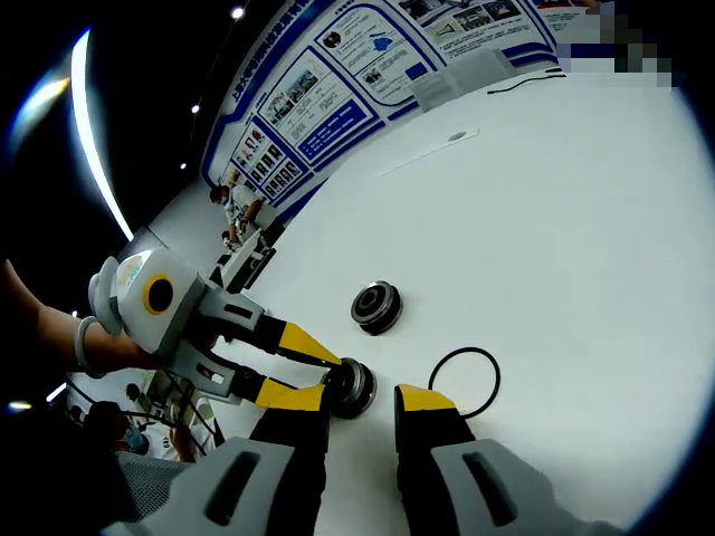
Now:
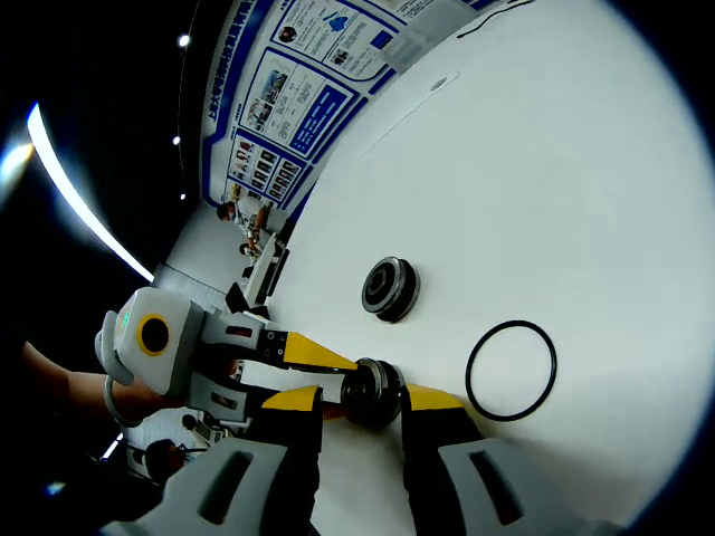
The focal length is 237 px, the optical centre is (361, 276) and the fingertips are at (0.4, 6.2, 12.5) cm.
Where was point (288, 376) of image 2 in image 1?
[271, 361]
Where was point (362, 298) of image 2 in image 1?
[352, 309]
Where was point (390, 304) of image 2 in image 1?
[376, 319]
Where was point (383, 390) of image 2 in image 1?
[360, 388]
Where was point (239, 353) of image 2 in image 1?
[232, 330]
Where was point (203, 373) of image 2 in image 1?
[191, 342]
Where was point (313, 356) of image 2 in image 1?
[306, 347]
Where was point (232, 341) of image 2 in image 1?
[230, 318]
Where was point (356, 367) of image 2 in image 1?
[340, 363]
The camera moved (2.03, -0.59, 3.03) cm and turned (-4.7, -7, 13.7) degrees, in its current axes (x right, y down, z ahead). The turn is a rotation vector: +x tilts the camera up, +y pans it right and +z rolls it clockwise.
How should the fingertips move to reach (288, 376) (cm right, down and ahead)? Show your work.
Same point in image 1: (271, 361)
Lens distortion: too large to triangulate
Estimated depth: about 28.3 cm
Right of the camera: about -9.7 cm
Down from the camera: about 13.3 cm
Offset = (right, down, depth) - fingertips = (-9.7, 13.3, 28.3) - (0.4, 6.2, 12.5) = (-10.1, 7.1, 15.8) cm
Would closing now pinch that exact spot? no
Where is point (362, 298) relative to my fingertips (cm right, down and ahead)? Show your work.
Same point in image 1: (352, 309)
Lens distortion: small
Corrected for the turn = (352, 309) rotated by (4.7, 7, -13.7) degrees = (386, 287)
Shift in x = 386 - 362 = 24 px
Pixels from centre = 386 - 361 = 25 px
Depth = (focal length * move right - pixels from centre * move ahead) / shift = (237 * 2.03 - 25 * 3.03) / 24 = (481.11 - 75.75) / 24 = 405.36 / 24 = 16.9 cm
Right of the camera = (x - centre x) * depth / focal length = (362 - 361) * 16.9 / 237 = 0.1 cm
Down from the camera = (y - centre y) * depth / focal length = (298 - 276) * 16.9 / 237 = 1.6 cm
Offset = (right, down, depth) - fingertips = (0.1, 1.6, 16.9) - (0.4, 6.2, 12.5) = (-0.3, -4.6, 4.4) cm
Would closing now pinch that exact spot? no
